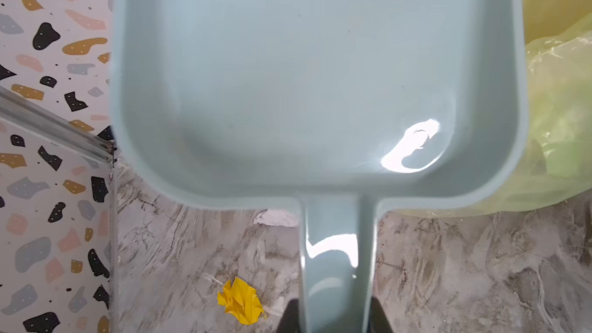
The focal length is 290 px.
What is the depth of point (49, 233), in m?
0.48
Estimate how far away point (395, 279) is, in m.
0.36
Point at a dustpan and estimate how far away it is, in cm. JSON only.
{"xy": [319, 67], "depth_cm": 10.3}
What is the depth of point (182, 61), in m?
0.10
